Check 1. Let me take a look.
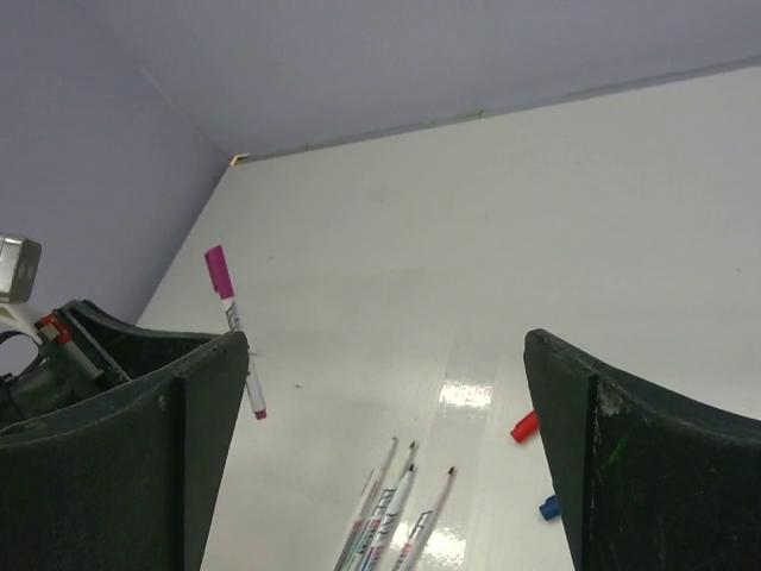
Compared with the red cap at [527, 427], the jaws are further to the left in the image.
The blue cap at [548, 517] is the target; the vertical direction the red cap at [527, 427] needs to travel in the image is down.
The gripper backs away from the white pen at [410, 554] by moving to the left.
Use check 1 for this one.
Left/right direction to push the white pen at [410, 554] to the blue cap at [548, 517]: right.
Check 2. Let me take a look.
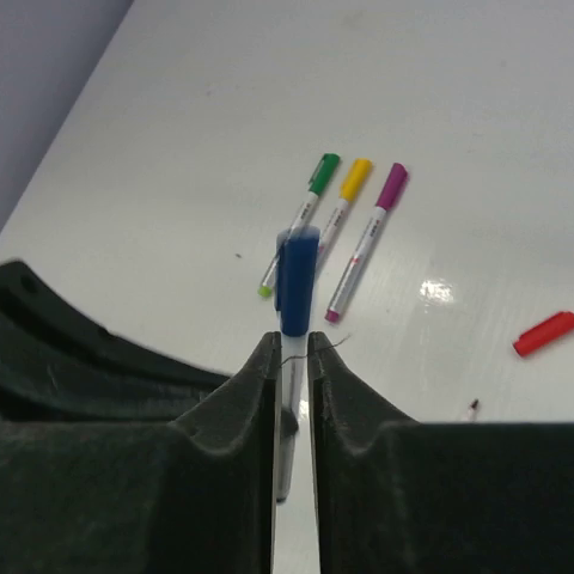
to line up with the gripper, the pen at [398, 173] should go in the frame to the left.
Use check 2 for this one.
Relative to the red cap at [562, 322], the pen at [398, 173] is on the left in the image.
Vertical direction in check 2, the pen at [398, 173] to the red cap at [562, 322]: down.
